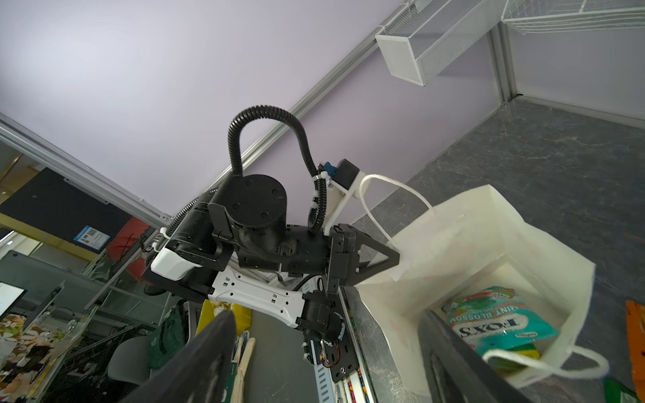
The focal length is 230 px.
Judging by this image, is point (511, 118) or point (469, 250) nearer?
point (469, 250)

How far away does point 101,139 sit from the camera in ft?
1.77

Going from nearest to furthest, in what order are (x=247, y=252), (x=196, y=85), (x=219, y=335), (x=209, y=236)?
(x=219, y=335), (x=247, y=252), (x=209, y=236), (x=196, y=85)

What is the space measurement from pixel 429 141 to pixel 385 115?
0.616 feet

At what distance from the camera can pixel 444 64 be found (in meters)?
0.46

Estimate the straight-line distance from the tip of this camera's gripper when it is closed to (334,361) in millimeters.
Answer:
539

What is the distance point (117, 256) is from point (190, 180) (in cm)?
44.9

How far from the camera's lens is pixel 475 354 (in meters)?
0.07

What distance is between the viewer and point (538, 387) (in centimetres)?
33.5

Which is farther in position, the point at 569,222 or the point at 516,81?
the point at 516,81

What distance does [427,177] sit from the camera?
69.5cm

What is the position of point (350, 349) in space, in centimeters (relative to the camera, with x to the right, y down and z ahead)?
(5.8, 33.9, 52.7)

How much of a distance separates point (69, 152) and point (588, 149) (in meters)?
1.17

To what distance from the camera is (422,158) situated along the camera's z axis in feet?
2.50

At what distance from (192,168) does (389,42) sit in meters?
0.57

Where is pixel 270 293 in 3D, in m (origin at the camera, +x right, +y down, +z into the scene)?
(-0.118, 0.199, 0.486)

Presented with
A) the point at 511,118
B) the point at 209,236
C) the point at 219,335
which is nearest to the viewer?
the point at 219,335

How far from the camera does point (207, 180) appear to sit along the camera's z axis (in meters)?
0.65

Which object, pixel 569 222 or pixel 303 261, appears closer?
pixel 303 261

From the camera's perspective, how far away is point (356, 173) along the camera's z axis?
267 millimetres

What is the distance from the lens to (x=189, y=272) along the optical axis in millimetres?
423

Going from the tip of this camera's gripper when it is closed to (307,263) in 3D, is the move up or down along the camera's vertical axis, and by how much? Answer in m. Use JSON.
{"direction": "down", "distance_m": 0.026}

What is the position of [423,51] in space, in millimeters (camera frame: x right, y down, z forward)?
(191, -263, 447)

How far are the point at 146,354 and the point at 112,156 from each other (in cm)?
112.4

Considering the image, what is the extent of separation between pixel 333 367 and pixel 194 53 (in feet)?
2.41

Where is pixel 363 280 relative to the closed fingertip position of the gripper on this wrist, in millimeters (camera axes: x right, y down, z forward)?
(49, 53, 195)

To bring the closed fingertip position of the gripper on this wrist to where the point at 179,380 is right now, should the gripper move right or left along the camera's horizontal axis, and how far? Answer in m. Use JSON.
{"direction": "left", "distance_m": 0.040}
